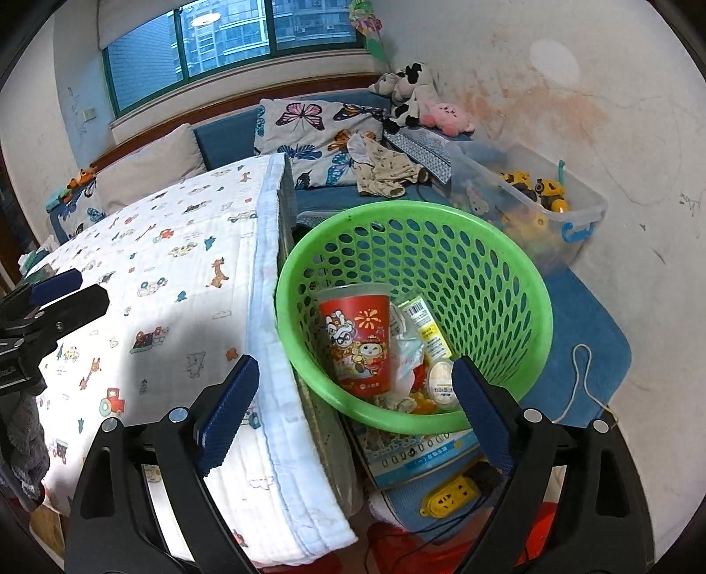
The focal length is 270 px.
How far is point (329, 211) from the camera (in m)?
0.917
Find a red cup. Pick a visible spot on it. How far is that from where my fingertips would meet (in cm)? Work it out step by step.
Where the fingertips would meet: pixel (357, 360), depth: about 12.9 cm
Red cup: pixel (356, 311), depth: about 26.7 cm
Forward = object depth - fingertip depth = 26.7 - 12.9 = 13.8 cm
Right of the fingertips: about 0.1 cm
Down from the fingertips: about -1.0 cm
Total distance = sqrt(forward^2 + right^2 + down^2) = sqrt(13.8^2 + 0.1^2 + (-1.0)^2) = 13.8 cm
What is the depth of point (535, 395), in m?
0.411
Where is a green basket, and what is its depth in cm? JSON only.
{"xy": [484, 289], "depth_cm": 32.3}
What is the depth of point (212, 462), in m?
0.061
